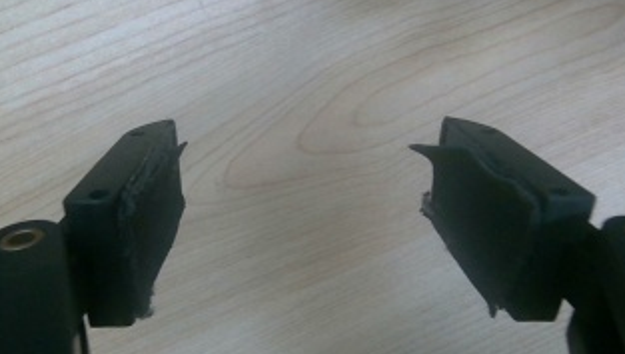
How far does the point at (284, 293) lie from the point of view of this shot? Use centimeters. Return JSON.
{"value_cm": 15.6}
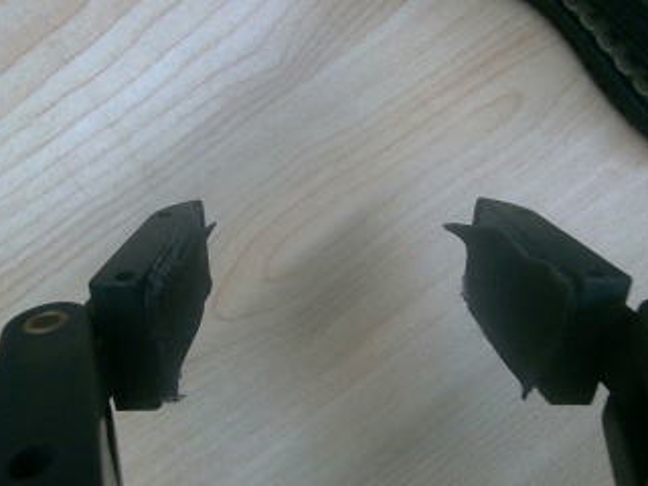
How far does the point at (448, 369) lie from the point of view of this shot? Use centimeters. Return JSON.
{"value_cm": 15.1}
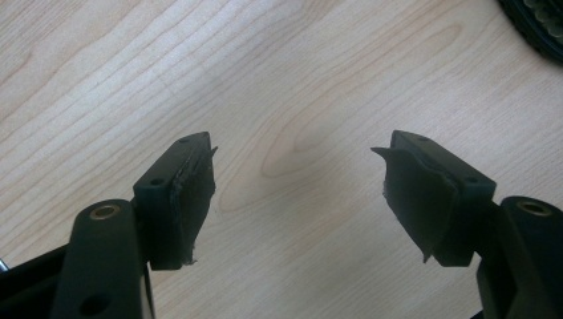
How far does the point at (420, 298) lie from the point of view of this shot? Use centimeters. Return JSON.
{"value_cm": 15.6}
